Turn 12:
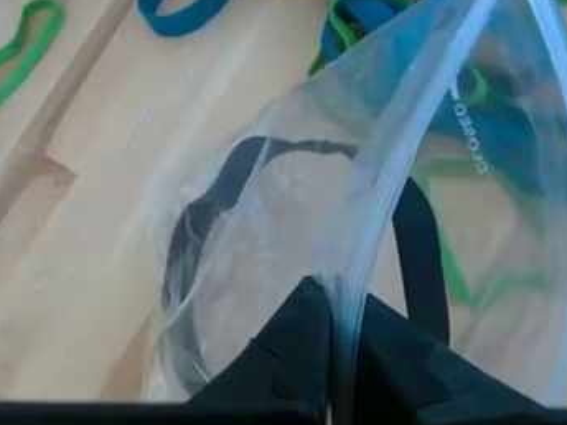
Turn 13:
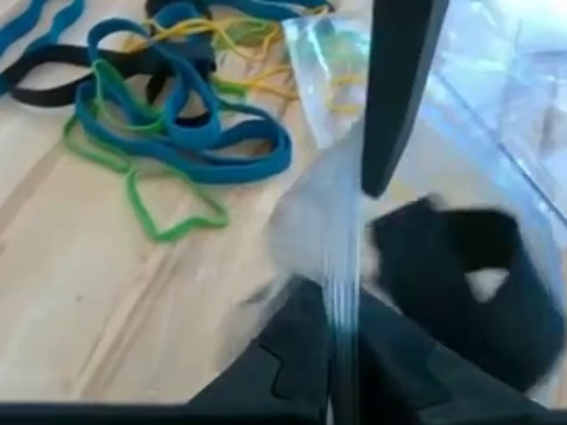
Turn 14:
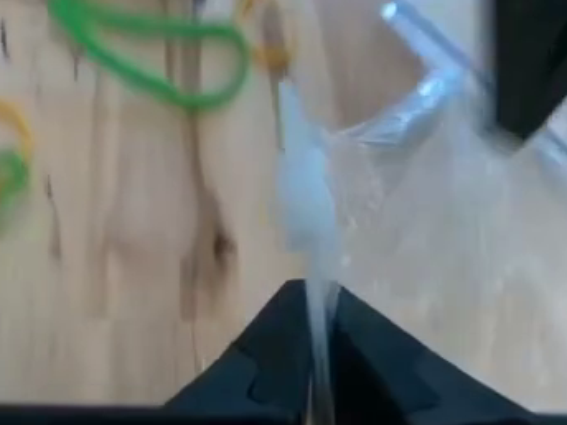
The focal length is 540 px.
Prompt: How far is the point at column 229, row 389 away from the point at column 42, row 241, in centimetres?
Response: ~10.5 centimetres

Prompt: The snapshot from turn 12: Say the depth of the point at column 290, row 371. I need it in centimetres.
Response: Looks like 6.6 centimetres.

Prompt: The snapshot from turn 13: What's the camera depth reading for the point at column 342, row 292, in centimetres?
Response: I'd say 9.4 centimetres.

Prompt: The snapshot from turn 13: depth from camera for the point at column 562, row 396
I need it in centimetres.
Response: About 26.7 centimetres from the camera.

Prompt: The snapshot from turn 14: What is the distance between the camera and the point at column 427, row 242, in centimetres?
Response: About 18.6 centimetres.

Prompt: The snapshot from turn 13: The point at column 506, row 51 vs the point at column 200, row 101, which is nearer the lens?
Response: Going with the point at column 200, row 101.

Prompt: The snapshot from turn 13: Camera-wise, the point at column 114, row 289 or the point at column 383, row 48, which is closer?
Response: Should be the point at column 383, row 48.

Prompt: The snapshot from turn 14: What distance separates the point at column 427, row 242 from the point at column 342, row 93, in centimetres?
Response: I get 6.6 centimetres.

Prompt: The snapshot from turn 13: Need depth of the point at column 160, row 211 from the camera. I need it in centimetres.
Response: I'd estimate 32.0 centimetres.

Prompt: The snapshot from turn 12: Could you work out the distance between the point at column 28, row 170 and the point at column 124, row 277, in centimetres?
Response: The distance is about 8.1 centimetres.

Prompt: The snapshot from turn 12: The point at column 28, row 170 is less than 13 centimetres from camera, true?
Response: No

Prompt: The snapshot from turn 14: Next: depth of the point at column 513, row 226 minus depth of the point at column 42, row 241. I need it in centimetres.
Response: Just about 5.6 centimetres.

